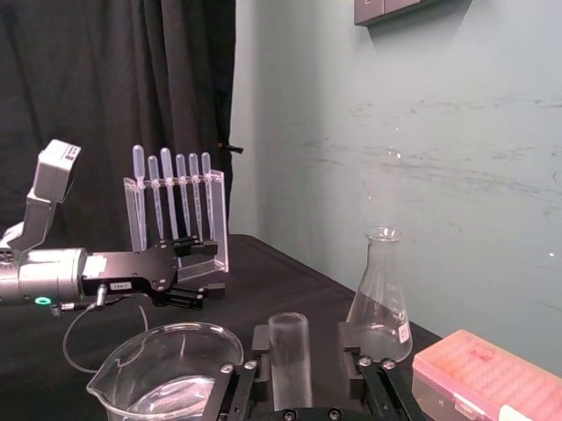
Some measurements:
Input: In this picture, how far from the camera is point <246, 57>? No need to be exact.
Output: Estimated at 1357 mm.
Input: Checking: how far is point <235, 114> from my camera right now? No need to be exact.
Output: 1517 mm or so.
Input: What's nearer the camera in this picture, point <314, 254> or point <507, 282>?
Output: I'd say point <507, 282>.
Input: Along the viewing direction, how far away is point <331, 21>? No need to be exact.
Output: Maybe 928 mm.
